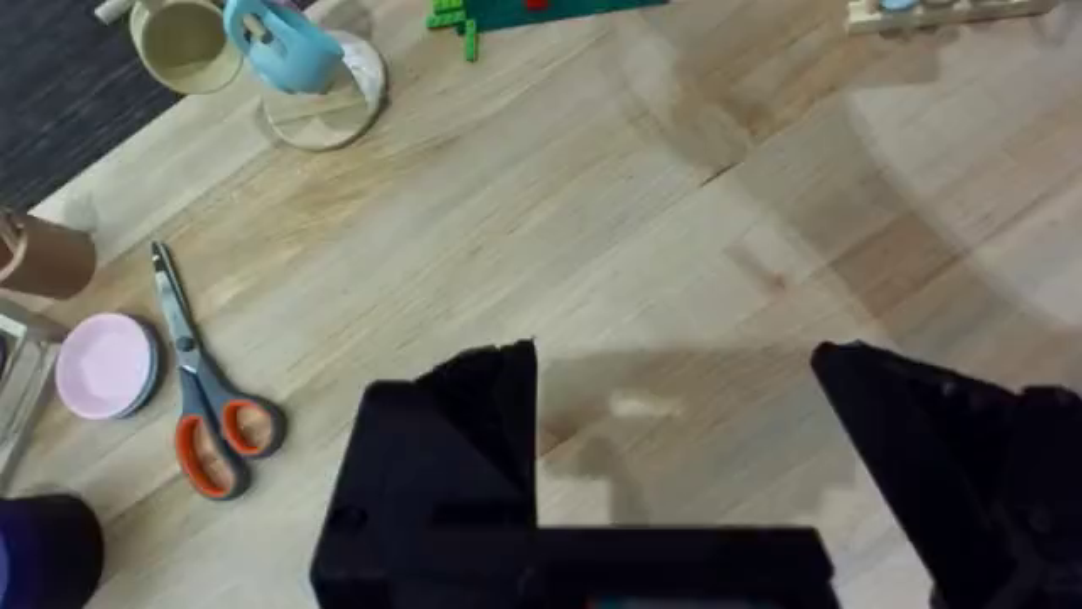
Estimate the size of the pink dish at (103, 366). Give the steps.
True size: about 7.9 cm
Edges: (109, 313), (109, 418)
Size in pixels = 418 - 313 = 105 px
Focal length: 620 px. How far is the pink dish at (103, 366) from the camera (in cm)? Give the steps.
Distance = focal length * true size / size in pixels = 620 * 7.9 / 105 = 46.6 cm
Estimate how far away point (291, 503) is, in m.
0.434
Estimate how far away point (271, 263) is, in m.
0.471
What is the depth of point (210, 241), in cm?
48.4
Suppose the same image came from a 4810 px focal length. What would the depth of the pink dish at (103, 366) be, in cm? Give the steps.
Distance = focal length * true size / size in pixels = 4810 * 7.9 / 105 = 361.9 cm
